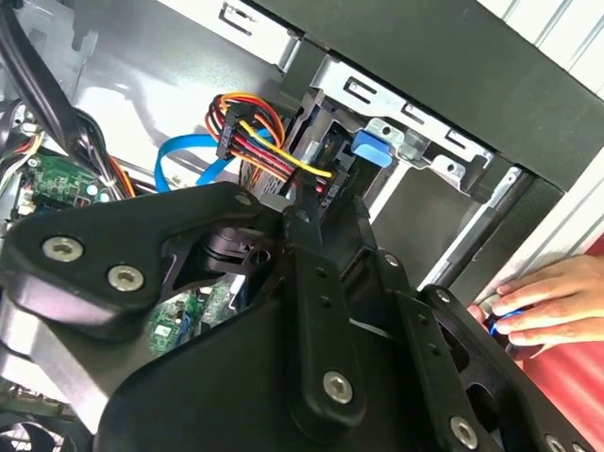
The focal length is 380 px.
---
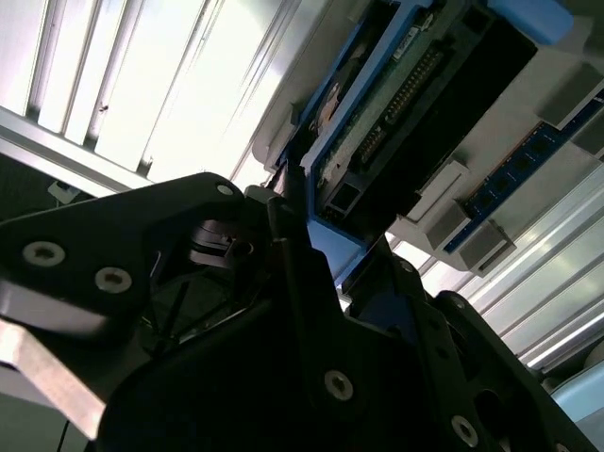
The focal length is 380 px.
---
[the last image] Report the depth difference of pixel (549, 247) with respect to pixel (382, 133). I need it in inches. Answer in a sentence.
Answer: I'd say 7.8 inches.
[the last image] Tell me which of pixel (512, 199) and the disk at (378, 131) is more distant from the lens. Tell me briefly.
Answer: Pixel (512, 199), by depth.
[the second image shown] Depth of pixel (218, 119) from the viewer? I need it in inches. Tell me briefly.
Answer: Around 10.2 inches.
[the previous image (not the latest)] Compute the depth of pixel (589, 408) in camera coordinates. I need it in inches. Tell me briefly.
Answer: Approximately 19.3 inches.
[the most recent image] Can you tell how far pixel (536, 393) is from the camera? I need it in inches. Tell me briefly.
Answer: Around 3.7 inches.
